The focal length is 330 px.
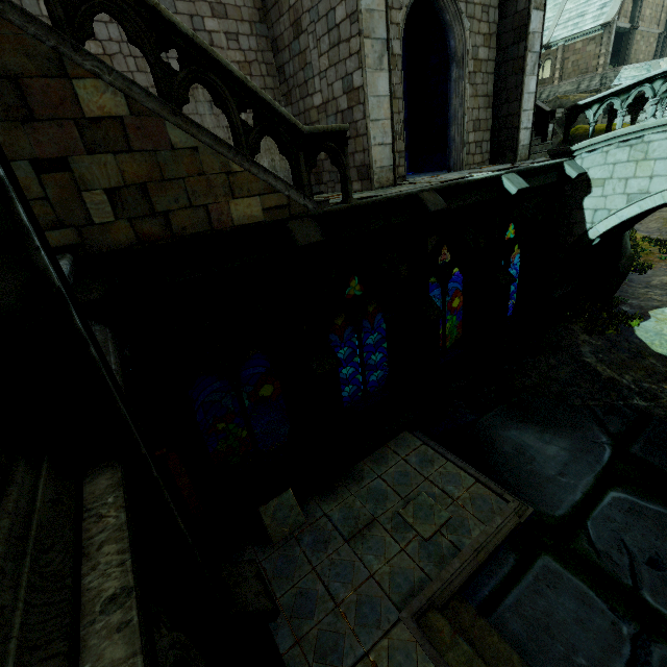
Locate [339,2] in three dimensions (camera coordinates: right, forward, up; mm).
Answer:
(129, 7480, 7422)

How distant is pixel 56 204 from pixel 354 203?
449cm

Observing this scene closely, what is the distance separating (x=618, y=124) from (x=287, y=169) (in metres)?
9.77

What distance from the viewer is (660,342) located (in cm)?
1150

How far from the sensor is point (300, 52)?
358 inches

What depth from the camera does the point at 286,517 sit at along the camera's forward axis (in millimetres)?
7203

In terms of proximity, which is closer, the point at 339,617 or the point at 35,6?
the point at 339,617

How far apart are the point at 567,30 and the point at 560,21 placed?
7.07ft

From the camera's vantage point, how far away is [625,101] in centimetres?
924

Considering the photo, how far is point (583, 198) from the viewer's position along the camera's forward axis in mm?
10633

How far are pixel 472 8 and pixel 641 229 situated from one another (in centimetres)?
2386

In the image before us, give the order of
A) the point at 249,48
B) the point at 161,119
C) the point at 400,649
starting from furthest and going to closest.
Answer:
the point at 249,48, the point at 400,649, the point at 161,119

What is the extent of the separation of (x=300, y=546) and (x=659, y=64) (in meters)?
52.8

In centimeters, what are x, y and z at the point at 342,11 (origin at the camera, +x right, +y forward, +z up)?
(20, 750, 723)

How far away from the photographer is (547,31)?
125ft

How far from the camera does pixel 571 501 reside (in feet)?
23.8

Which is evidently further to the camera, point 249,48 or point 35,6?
point 249,48

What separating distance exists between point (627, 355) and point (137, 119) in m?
14.3

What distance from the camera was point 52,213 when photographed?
158 inches

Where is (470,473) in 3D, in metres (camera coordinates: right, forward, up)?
(3.22, 7.85, -3.30)

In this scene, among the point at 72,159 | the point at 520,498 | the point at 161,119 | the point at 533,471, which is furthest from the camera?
the point at 533,471

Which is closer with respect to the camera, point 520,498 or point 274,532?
point 274,532

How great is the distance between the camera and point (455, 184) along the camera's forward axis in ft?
25.3
